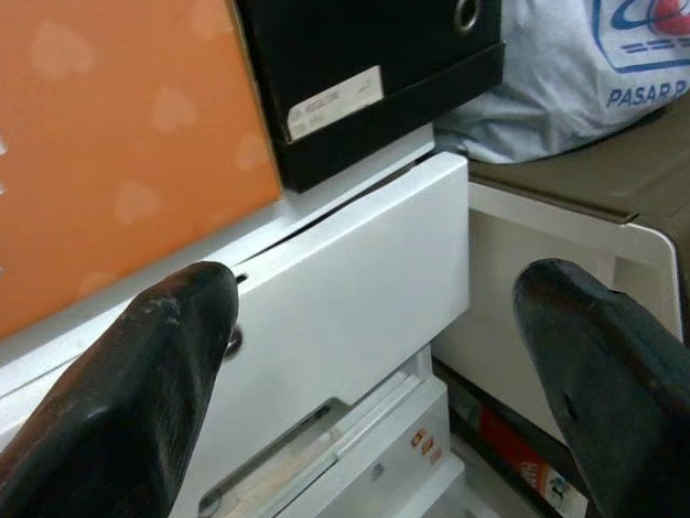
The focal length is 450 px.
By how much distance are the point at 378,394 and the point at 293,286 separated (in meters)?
0.246

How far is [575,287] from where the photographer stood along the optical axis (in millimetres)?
79

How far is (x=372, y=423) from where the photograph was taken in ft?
1.529

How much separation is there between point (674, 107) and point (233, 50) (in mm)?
425

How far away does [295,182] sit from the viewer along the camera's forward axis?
0.251 m

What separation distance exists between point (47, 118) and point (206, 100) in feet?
0.214

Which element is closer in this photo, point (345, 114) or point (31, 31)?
point (31, 31)

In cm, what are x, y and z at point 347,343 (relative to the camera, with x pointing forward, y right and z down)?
(32.7, 0.2, 6.2)

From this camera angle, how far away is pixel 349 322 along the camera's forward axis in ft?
1.042

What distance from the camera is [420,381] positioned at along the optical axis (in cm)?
49.9

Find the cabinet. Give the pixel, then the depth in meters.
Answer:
(355,292), 0.309 meters

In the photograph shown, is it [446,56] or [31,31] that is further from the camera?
[446,56]

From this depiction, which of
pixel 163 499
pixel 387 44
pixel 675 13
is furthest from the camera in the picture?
pixel 675 13

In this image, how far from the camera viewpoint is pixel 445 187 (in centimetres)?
31.9

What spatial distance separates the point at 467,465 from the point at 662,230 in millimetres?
501

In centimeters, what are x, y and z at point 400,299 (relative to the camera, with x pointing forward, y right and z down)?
(34.1, 4.2, 3.1)

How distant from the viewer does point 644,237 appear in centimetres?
24.7

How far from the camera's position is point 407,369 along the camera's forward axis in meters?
0.491
